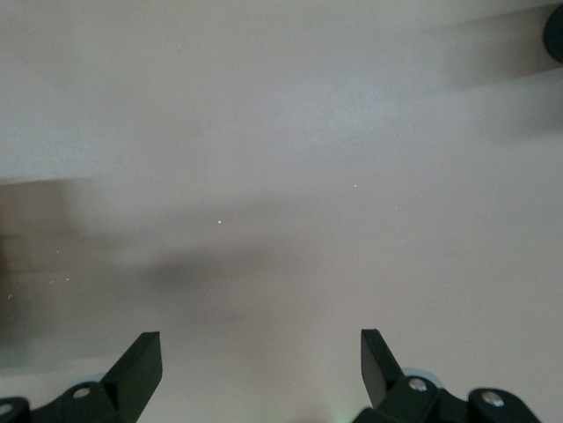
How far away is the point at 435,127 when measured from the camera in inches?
22.24

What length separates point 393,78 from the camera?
0.55 metres

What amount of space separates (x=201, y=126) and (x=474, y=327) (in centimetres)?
61.2

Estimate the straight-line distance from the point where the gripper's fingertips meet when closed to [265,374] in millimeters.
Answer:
558

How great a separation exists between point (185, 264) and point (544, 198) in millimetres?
641

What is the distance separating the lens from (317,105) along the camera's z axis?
0.57 meters

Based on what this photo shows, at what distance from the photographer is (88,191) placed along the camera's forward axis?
23.95 inches

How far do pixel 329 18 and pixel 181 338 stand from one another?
625mm

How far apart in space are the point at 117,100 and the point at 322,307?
51.5cm

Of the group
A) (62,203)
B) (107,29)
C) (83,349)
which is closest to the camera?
(107,29)

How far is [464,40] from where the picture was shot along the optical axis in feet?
1.77

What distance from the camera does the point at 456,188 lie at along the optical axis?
0.58 meters

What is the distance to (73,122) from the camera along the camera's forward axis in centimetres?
58.7

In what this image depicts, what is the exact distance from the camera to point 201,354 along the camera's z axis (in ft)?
2.15

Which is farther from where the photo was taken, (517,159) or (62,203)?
(62,203)

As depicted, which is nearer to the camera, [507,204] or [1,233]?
[507,204]

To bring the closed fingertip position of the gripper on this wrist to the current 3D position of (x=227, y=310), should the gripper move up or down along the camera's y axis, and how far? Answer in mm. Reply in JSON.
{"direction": "down", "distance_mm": 123}

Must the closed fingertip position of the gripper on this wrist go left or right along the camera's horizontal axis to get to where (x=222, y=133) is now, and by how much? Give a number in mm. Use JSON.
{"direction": "left", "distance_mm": 94}

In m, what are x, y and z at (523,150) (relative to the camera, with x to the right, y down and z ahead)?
(0.403, -0.105, 0.565)

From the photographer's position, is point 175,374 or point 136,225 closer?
point 136,225

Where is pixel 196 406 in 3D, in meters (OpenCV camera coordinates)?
(-0.175, 0.389, 0.678)

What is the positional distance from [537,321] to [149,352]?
0.72m

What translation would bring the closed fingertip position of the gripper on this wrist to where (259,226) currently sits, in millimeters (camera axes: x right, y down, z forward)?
(-31, -35, 443)

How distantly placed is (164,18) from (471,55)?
19.73 inches

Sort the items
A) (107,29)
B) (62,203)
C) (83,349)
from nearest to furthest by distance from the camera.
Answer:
1. (107,29)
2. (62,203)
3. (83,349)

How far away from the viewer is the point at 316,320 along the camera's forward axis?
24.99 inches

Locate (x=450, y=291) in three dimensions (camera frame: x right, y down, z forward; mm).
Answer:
(303, 142, 614)
